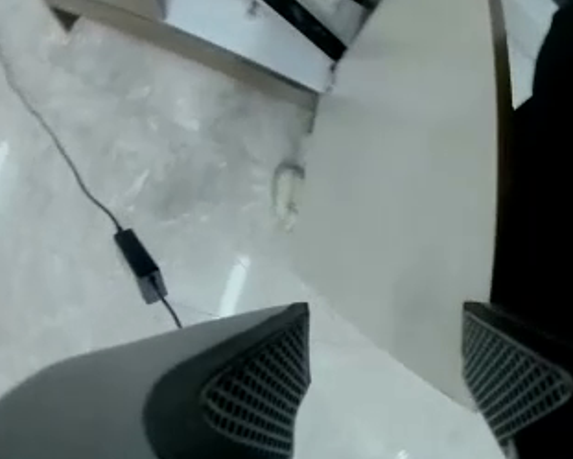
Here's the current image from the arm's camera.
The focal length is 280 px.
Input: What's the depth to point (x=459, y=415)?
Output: 78.1 cm
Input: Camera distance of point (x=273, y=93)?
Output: 57.4 cm
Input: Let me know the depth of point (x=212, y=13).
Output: 47.8 cm
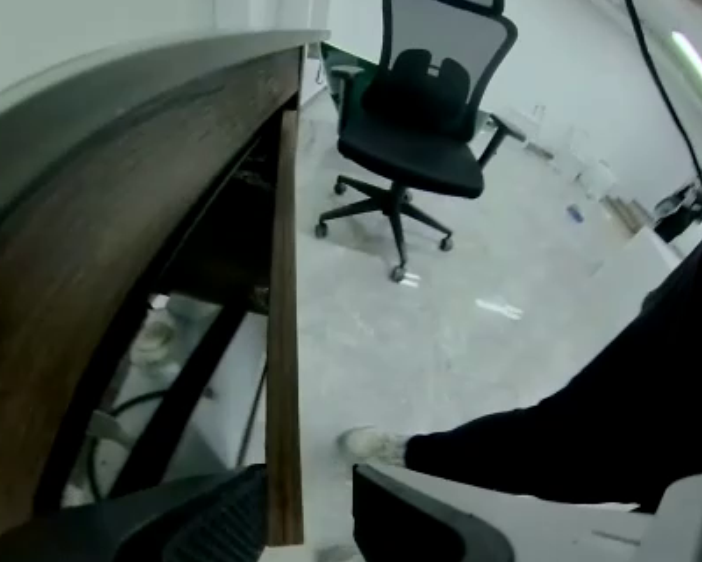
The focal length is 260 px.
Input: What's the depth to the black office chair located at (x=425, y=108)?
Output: 99.7 cm
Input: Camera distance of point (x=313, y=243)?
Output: 106.2 cm
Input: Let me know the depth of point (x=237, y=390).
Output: 47.3 cm
